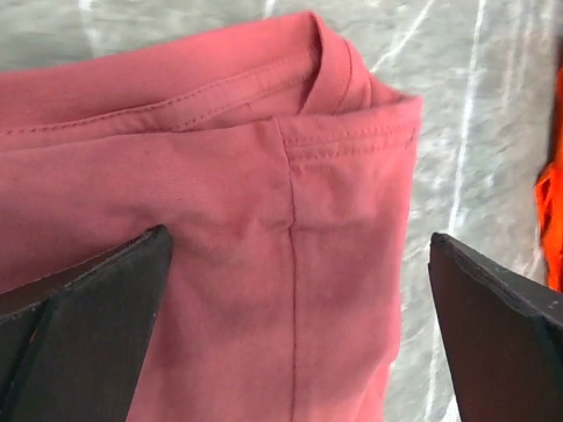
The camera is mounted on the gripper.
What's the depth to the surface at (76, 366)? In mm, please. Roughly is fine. 99 mm
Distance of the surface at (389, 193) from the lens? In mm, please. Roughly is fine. 196 mm
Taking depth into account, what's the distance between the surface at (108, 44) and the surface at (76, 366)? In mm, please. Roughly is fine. 96 mm
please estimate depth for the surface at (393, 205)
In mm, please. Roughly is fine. 198 mm
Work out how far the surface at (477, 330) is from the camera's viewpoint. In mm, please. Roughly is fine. 101 mm
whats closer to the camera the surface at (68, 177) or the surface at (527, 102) The surface at (68, 177)
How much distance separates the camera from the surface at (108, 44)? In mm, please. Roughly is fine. 143 mm
